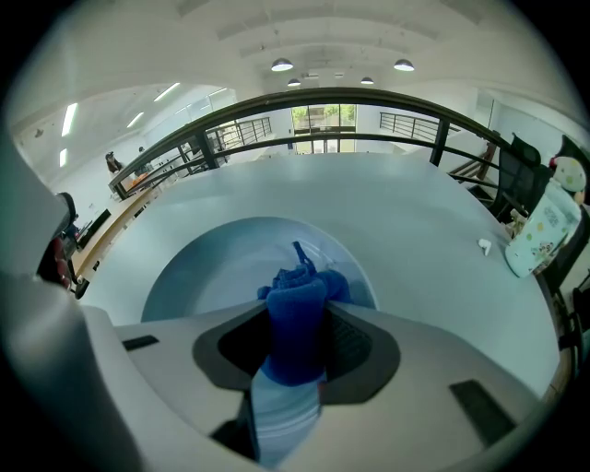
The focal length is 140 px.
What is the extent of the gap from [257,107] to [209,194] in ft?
1.70

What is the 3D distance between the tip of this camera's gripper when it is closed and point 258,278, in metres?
0.06

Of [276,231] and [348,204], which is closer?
[276,231]

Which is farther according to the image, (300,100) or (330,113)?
(330,113)

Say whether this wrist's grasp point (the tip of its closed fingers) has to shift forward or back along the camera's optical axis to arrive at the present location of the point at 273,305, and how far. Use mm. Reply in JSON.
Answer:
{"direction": "back", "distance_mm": 26}

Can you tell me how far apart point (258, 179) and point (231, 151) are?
53.9 centimetres

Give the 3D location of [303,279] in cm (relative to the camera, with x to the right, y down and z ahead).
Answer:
(0.7, 3.7, 9.5)

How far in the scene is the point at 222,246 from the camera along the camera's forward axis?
7.40 inches

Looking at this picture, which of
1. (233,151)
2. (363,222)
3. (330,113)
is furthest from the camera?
(330,113)

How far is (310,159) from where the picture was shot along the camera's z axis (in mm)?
465

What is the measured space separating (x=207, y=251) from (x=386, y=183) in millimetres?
398

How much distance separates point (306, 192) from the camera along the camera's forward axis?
0.973 feet

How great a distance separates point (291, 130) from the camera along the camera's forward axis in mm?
5780

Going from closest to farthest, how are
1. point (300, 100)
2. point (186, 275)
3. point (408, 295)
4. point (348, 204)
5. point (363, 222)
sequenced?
point (408, 295) < point (186, 275) < point (363, 222) < point (348, 204) < point (300, 100)

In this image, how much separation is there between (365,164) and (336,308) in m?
0.45

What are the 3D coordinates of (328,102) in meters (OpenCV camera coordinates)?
(0.164, -0.597, 0.509)

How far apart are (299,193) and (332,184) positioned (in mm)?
83

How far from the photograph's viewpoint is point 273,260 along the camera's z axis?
176 millimetres

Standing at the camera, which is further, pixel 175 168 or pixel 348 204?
pixel 175 168

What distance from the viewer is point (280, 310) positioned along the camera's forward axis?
7.9cm

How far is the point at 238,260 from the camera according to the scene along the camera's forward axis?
18.0 centimetres

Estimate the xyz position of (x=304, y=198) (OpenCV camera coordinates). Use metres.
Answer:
(0.022, -0.061, 0.279)

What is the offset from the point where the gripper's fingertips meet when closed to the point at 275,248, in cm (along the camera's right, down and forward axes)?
(-1.9, -2.5, 8.0)

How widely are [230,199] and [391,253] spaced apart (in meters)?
0.35

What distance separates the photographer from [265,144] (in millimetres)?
693

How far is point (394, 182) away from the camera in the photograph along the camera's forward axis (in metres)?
0.29

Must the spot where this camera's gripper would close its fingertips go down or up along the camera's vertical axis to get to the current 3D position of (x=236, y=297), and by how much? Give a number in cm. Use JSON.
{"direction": "down", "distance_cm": 2.8}
